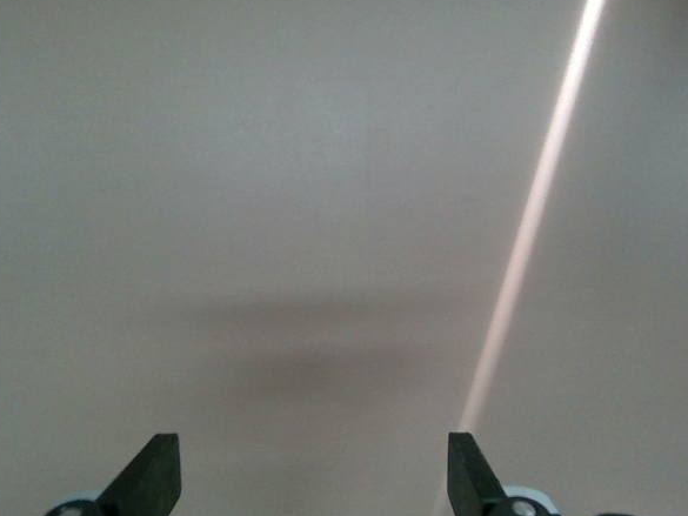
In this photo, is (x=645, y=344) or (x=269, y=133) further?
(x=645, y=344)

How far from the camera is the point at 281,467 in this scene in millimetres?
595

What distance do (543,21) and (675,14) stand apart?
156 mm

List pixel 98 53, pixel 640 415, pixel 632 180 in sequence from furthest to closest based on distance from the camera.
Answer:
1. pixel 640 415
2. pixel 632 180
3. pixel 98 53

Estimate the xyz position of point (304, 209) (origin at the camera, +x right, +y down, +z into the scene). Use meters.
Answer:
(-0.048, -0.058, 0.554)

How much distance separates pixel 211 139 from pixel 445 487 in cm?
54.2

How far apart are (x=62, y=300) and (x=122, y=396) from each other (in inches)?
5.58

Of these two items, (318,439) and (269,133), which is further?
(318,439)

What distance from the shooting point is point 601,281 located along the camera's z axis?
0.579m

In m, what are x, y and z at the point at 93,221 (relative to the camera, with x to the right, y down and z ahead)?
(-0.301, -0.044, 0.545)

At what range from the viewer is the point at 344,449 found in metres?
0.595

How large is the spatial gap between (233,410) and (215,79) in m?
0.408

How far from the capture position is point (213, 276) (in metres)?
0.559

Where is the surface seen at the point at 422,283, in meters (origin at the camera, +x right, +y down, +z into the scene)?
(0.099, 0.033, 0.571)

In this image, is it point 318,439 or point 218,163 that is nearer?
point 218,163

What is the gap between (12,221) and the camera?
542mm

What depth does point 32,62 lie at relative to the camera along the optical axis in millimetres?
520

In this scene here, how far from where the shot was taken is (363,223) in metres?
0.558

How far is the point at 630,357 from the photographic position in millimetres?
594

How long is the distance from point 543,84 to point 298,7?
0.302 meters

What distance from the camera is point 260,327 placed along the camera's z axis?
570 mm

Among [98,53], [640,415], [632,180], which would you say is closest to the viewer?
[98,53]

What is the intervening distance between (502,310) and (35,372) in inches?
23.47
